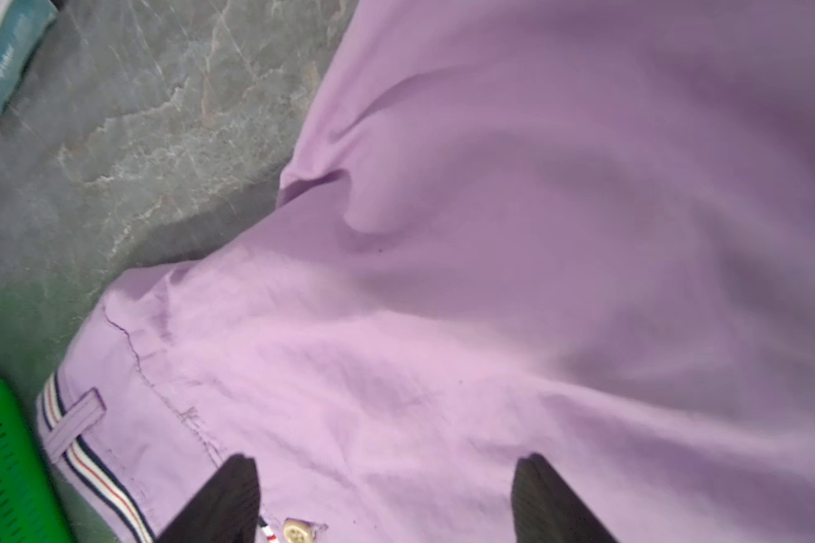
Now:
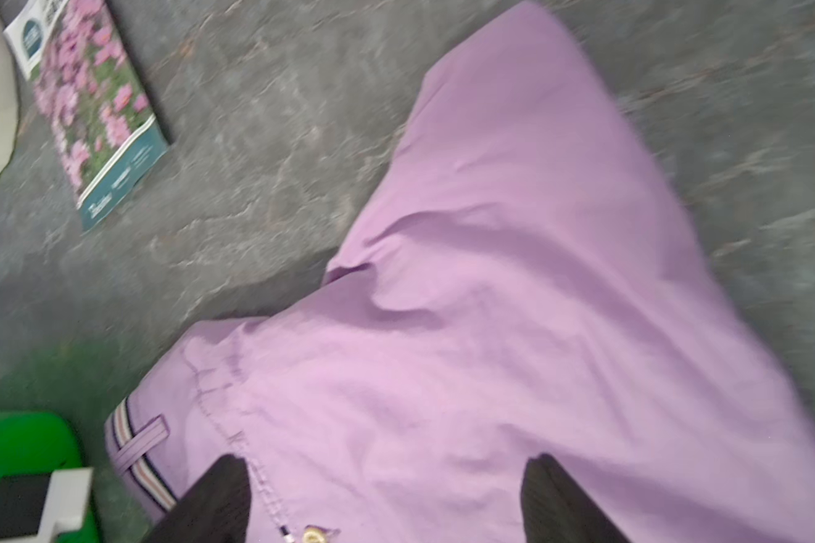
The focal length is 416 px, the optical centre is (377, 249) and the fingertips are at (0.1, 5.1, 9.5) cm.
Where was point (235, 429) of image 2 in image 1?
[186, 404]
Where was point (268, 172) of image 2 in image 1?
[197, 36]
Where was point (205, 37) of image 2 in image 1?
out of view
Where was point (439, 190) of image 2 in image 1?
[440, 36]
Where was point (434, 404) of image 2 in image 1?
[445, 370]
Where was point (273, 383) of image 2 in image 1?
[215, 348]
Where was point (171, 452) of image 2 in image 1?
[110, 433]
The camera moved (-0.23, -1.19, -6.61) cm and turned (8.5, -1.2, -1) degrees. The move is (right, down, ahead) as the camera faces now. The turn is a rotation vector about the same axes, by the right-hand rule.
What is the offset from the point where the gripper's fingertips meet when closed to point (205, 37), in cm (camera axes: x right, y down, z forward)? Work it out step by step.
In image 1: out of view, so can't triangulate
Depth ≈ 24.4 cm
Right of the camera ≈ -10.2 cm
Down from the camera ≈ -11.7 cm
Offset = (right, down, depth) - fingertips = (-10.2, -11.7, 24.4) - (0.1, 5.1, 9.5) = (-10.3, -16.8, 14.9) cm
Between the fingers? no
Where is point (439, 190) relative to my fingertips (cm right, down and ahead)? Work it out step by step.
In image 1: (440, 36)
Lens distortion: small
Corrected for the turn = (440, 36) rotated by (-8.5, 1.2, 1) degrees = (448, 109)
Shift in y = 109 - 190 = -81 px
Pixels from centre = 109 - 249 = -140 px
Depth = (focal length × move down - pixels from centre × move ahead) / shift = (416 × (-1.19) - (-140) × (-6.61)) / (-81) = (-495.04 - 925.4) / (-81) = -1420.44 / (-81) = 17.5 cm
Right of the camera ≈ 2.6 cm
Down from the camera ≈ -2.3 cm
Offset = (right, down, depth) - fingertips = (2.6, -2.3, 17.5) - (0.1, 5.1, 9.5) = (2.5, -7.4, 8.0) cm
Between the fingers? no
